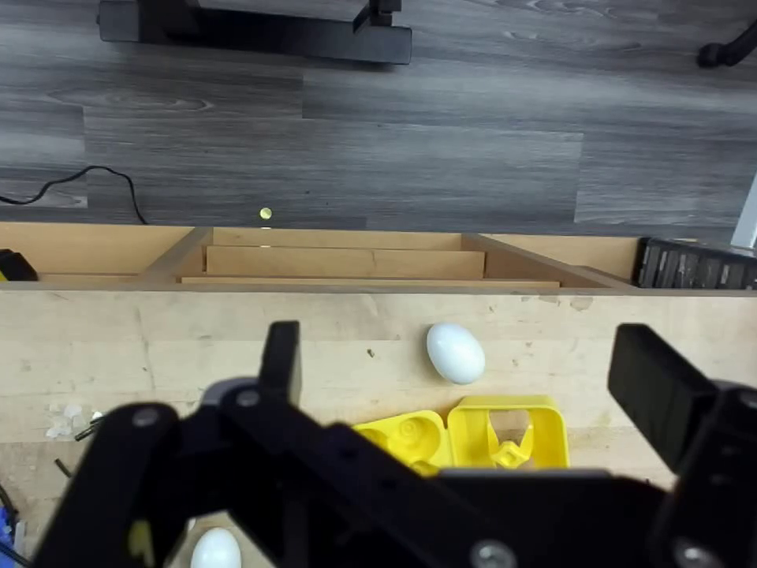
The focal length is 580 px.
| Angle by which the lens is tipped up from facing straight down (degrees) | 14° |
